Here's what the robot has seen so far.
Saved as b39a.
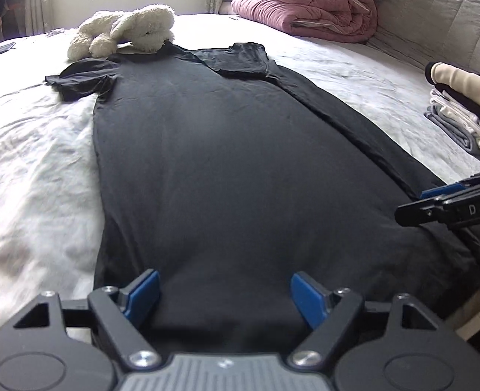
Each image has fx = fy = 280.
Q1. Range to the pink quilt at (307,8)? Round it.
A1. 37 inches

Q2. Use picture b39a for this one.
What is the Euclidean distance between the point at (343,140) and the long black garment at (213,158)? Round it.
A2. 6 inches

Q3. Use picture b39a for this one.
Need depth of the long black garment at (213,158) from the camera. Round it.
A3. 9 inches

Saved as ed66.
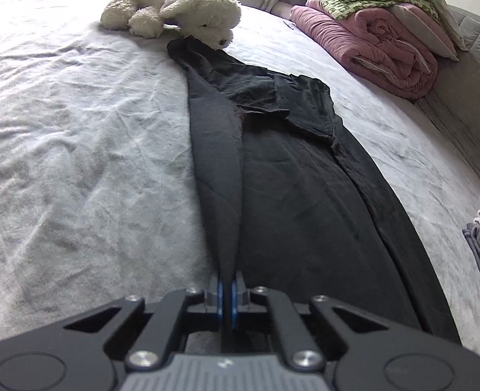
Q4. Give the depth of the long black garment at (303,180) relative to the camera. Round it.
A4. 11 inches

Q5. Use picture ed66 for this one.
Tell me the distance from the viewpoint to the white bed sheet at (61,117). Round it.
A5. 9 inches

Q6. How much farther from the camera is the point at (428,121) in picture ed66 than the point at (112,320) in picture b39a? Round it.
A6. 33 inches

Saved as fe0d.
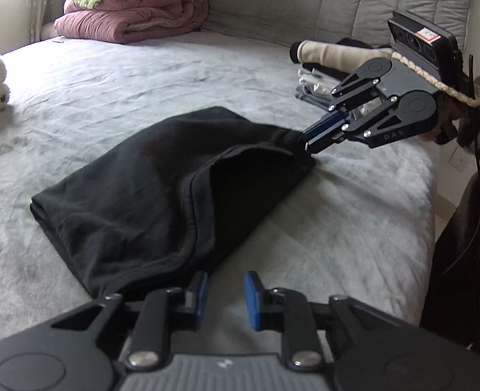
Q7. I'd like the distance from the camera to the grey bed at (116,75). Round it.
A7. 21 inches

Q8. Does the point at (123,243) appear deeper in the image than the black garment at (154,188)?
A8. no

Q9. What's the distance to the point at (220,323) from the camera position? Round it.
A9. 6 inches

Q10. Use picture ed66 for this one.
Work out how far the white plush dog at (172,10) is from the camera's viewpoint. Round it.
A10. 16 inches

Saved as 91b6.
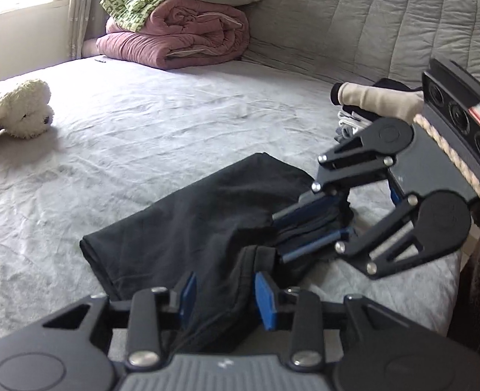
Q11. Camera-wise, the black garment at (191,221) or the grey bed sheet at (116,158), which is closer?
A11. the black garment

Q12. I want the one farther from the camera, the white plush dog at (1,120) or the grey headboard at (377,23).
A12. the grey headboard

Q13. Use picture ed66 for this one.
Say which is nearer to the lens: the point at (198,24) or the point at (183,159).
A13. the point at (183,159)

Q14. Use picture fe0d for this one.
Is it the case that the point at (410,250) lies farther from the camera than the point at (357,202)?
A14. no

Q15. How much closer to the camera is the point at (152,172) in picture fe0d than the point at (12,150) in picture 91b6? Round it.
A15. 6 inches

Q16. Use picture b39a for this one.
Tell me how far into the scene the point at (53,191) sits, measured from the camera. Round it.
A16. 7 inches

